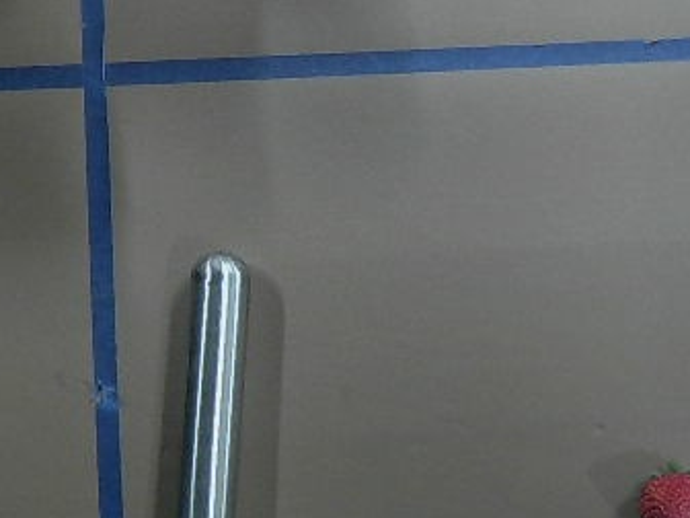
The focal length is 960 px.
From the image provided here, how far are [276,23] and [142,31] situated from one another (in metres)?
0.056

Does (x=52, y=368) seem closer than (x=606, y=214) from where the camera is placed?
No

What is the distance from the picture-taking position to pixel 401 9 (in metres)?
0.401

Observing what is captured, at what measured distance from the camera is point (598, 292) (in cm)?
39.2

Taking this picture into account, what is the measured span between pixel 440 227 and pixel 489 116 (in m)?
0.051

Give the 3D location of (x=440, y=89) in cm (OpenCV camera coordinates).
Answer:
(4.0, -7.1, 39.9)

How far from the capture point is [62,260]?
0.416m

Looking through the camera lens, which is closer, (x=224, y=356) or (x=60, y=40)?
(x=224, y=356)

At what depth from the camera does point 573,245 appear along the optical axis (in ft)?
1.289

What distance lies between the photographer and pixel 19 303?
418 mm

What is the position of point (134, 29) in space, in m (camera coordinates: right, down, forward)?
(-0.088, -0.097, 0.413)

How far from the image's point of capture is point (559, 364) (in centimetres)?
39.4

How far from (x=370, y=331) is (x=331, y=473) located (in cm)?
6.1

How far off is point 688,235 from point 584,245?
0.044 metres

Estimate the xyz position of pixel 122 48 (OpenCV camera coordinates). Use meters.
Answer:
(-0.093, -0.089, 0.414)

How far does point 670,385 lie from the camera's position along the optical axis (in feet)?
1.274

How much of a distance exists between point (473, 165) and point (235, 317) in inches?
4.56

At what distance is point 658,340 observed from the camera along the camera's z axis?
0.389 m

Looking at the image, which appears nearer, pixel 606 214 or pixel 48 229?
pixel 606 214

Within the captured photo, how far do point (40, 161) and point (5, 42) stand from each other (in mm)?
52

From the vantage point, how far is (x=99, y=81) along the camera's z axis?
0.415m
